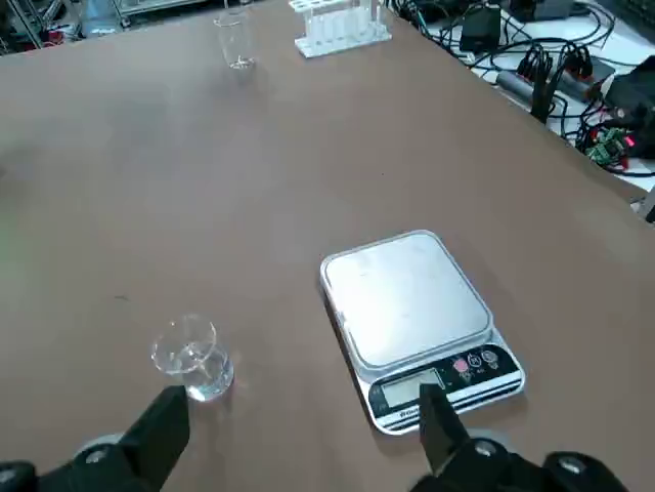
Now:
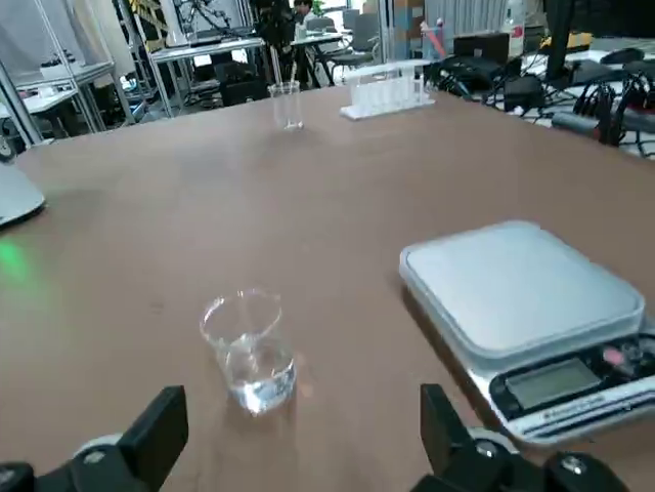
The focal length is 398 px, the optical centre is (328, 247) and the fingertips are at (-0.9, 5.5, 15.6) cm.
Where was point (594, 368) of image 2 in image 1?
[444, 376]
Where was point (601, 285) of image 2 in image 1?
[464, 305]
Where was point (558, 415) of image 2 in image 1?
[410, 414]
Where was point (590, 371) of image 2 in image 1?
[440, 378]
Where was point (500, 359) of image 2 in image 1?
[379, 370]
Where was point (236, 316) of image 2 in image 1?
[181, 333]
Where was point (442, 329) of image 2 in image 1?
[344, 339]
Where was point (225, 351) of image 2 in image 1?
[176, 360]
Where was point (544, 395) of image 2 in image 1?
[406, 397]
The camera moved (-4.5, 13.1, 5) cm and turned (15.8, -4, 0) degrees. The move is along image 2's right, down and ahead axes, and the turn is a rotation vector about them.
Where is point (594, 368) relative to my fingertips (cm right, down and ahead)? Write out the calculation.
In image 1: (444, 376)
Lens distortion: small
Corrected for the turn = (444, 376) rotated by (-15.8, 4, 0) degrees = (495, 519)
Disparity in y = 519 − 368 = 151 px
Pixels from centre = 519 − 247 = 272 px
Depth = (focal length × move down − pixels from centre × move ahead) / disparity = (398 × 13.1 − 272 × 5) / 151 = (5213.8 − 1360) / 151 = 3853.8 / 151 = 25.5 cm
Right of the camera ≈ 17.2 cm
Down from the camera ≈ 7.8 cm
From the fingertips = (right, down, depth) − fingertips = (17.2, 7.8, 25.5) − (-0.9, 5.5, 15.6) = (18.1, 2.3, 9.9) cm
Between the fingers? no
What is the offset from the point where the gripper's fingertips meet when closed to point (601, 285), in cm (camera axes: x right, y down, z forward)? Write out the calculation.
In image 1: (464, 305)
Lens distortion: small
Corrected for the turn = (464, 305) rotated by (-15.8, 4, 0) degrees = (509, 429)
Disparity in y = 429 − 285 = 144 px
Pixels from centre = 429 − 247 = 182 px
Depth = (focal length × move down − pixels from centre × move ahead) / disparity = (398 × 13.1 − 182 × 5) / 144 = (5213.8 − 910) / 144 = 4303.8 / 144 = 29.9 cm
Right of the camera ≈ 20.7 cm
Down from the camera ≈ 2.9 cm
From the fingertips = (right, down, depth) − fingertips = (20.7, 2.9, 29.9) − (-0.9, 5.5, 15.6) = (21.6, -2.6, 14.3) cm
Between the fingers? no
